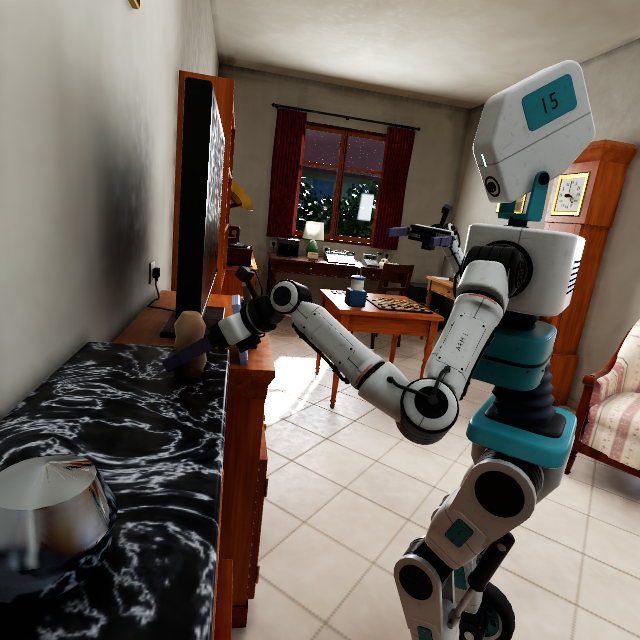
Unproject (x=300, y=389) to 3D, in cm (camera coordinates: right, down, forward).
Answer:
(-14.4, 51.3, 322.0)

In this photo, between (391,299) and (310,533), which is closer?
(310,533)

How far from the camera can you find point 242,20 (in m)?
3.600

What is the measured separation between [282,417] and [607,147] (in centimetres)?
287.0

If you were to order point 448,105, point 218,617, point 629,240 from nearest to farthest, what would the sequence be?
point 218,617
point 629,240
point 448,105

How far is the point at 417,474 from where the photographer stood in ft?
7.525

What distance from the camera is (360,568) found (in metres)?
1.629

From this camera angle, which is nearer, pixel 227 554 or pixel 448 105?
pixel 227 554

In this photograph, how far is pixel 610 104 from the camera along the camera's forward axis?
3.313 m

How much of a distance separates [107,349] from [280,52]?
419.3cm

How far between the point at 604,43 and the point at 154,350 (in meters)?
3.976

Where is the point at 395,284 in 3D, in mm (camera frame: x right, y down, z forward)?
(996, -469, 5757)

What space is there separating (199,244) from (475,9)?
10.046 feet

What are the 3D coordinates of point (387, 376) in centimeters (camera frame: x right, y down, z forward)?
(10.4, 8.7, 67.4)

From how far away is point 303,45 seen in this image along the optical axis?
397.9 cm

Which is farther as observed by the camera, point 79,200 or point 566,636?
point 566,636

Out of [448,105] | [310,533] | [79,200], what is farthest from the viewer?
[448,105]

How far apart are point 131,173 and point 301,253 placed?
4141 millimetres

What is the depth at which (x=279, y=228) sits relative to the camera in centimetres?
522.4

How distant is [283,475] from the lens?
2.146 meters

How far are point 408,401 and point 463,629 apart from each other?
108.5 centimetres

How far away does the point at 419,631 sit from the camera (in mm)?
1062

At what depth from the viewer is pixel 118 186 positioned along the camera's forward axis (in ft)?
3.922
